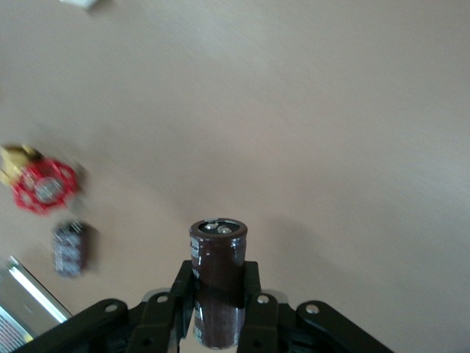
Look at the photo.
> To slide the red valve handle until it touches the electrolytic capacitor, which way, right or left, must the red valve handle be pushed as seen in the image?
right
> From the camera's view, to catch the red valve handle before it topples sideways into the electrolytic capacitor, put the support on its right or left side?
right
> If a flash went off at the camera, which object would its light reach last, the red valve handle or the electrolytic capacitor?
the red valve handle
